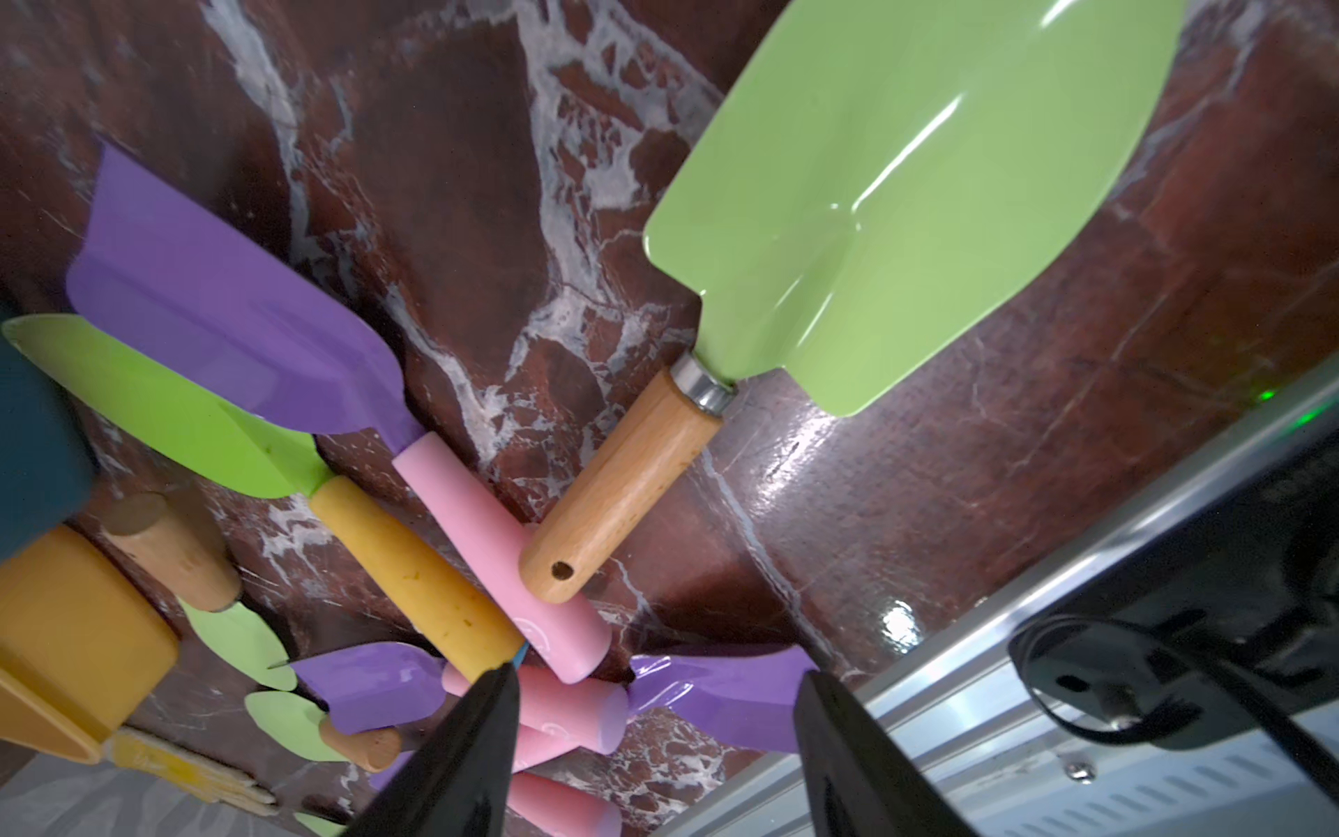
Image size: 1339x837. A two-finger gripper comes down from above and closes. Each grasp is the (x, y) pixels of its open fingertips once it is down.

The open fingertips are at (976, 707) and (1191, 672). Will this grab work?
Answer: Yes

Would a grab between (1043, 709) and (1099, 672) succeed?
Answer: Yes

